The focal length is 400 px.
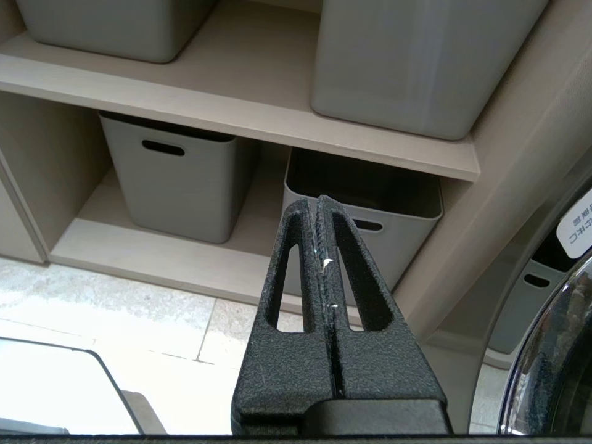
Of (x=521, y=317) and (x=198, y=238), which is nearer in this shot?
(x=521, y=317)

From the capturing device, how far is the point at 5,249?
2.548 ft

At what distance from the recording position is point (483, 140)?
1.771 feet

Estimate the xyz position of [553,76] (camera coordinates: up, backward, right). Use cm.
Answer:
(15.1, -40.9, 26.5)

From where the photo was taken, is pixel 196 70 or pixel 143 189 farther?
pixel 143 189

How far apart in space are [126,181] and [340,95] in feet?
1.569

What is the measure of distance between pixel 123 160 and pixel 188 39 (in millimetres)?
250

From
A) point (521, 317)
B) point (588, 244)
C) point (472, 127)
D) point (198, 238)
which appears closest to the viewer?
point (588, 244)

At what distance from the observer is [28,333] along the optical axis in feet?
2.391

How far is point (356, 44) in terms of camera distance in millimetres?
474

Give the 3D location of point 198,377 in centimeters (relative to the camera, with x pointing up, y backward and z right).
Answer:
(-29.7, -73.6, -18.9)

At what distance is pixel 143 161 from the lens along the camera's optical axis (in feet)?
2.362

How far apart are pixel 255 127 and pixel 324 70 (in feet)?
0.385

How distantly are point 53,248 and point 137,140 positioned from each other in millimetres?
331

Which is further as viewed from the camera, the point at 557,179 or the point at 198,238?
the point at 198,238

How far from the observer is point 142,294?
813 mm

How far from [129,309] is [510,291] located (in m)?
0.693

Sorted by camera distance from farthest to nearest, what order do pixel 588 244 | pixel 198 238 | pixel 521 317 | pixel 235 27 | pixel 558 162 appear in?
pixel 198 238
pixel 235 27
pixel 558 162
pixel 521 317
pixel 588 244

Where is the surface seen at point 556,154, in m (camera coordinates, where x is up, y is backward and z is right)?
(0.075, -0.438, 0.286)

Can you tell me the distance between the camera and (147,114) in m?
0.528

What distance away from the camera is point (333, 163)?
2.874 ft

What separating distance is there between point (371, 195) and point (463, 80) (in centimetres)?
43.9

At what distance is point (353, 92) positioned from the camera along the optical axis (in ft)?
1.721
